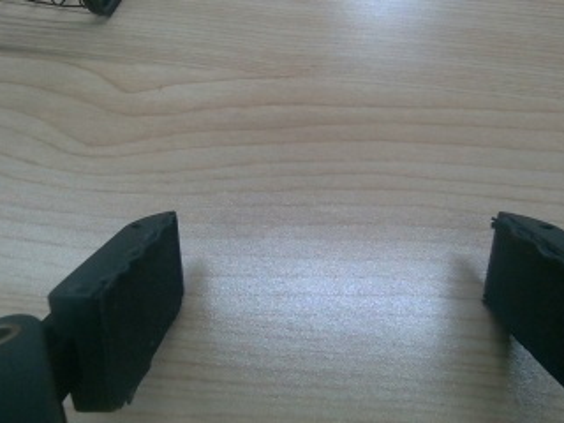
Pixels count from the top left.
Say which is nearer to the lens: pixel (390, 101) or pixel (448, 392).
Should be pixel (448, 392).
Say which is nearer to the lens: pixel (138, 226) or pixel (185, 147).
Should be pixel (138, 226).
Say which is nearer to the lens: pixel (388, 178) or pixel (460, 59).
Should be pixel (388, 178).
